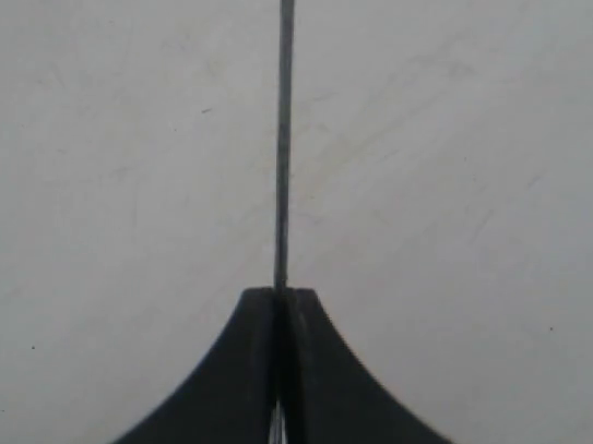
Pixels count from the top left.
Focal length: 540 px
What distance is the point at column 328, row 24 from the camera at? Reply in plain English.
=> It's 20.2 cm away.
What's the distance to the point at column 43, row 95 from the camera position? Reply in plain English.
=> Roughly 23.3 cm from the viewpoint.
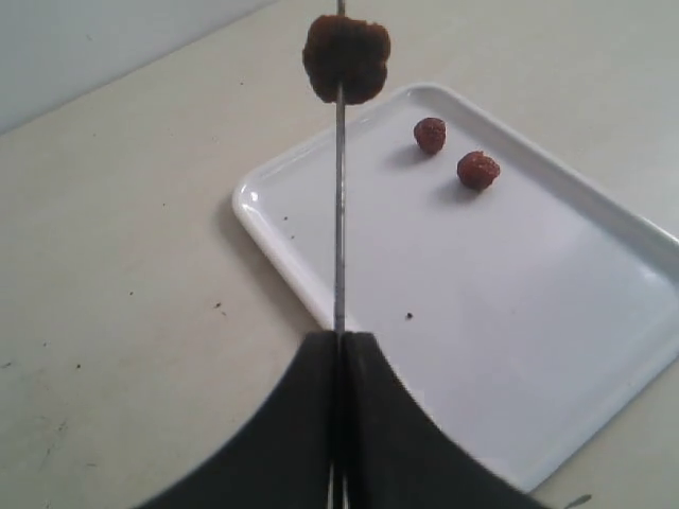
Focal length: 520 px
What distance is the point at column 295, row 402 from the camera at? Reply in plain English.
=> It's 8.4 cm away.
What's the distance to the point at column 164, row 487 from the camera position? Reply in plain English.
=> Roughly 25.9 cm from the viewpoint.
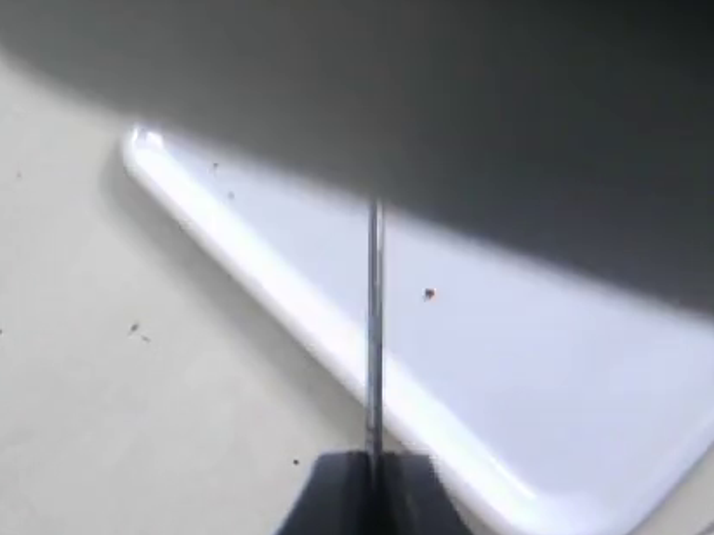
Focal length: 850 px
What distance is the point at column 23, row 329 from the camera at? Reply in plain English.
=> It's 34.5 cm away.
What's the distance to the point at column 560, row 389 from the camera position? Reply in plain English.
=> Roughly 27.8 cm from the viewpoint.
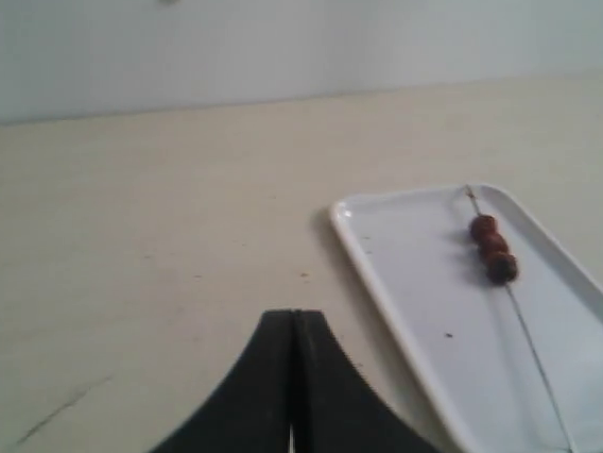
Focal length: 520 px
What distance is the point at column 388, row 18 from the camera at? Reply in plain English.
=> It's 61.8 cm away.
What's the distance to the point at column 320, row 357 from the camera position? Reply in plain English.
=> Roughly 9.3 cm from the viewpoint.
